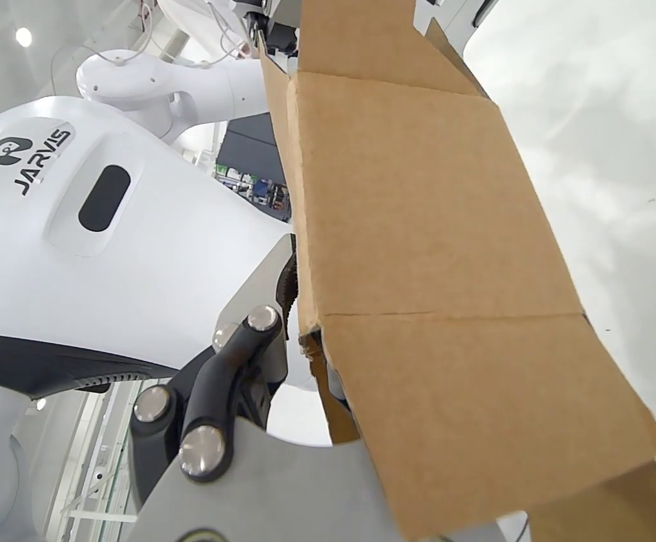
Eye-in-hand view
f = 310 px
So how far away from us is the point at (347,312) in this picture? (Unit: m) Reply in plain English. The point at (347,312) lies at roughly 0.065 m from the camera.
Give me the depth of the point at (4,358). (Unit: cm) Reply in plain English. From where the picture was taken, the point at (4,358) is about 22.3 cm away.
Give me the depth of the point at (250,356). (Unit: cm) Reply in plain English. The point at (250,356) lies at roughly 7.9 cm from the camera.
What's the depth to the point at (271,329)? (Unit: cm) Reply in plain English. Seen from the camera, the point at (271,329) lies at a depth of 8.5 cm.
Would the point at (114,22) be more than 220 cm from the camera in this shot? yes
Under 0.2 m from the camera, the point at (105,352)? no
